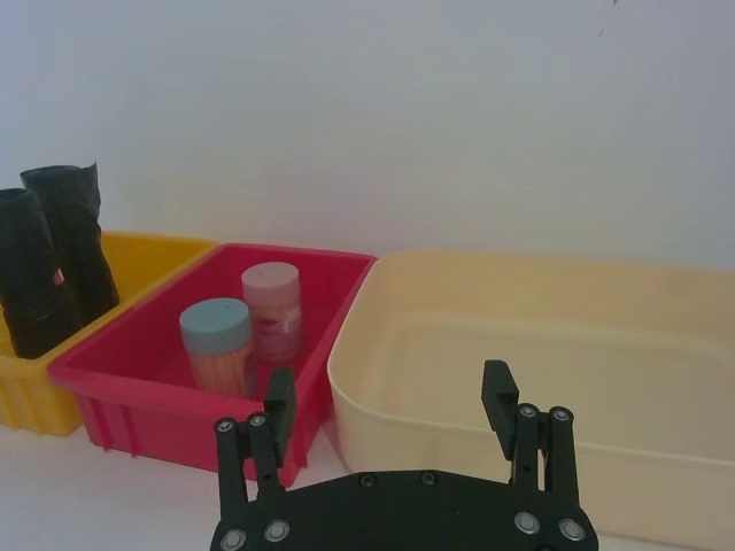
- Is it more than 0.29 meters from the camera to the cream tub at (539, 333)?
- yes
- Please give distance of the cream tub at (539, 333) from the pink-lidded jar at (273, 309).
- 0.261 meters
- What is the distance between the camera and the pink-lidded jar at (273, 309)?
- 0.385 meters
- Which sits in front relative to the camera, the point at (490, 118) or the point at (453, 408)?
- the point at (453, 408)
- depth of the point at (666, 507)
- 0.232 meters
- How far away from the viewer does the point at (255, 380) sit?
- 0.356 meters
- Determine the distance from the point at (33, 262) to the point at (453, 408).
- 0.347 meters
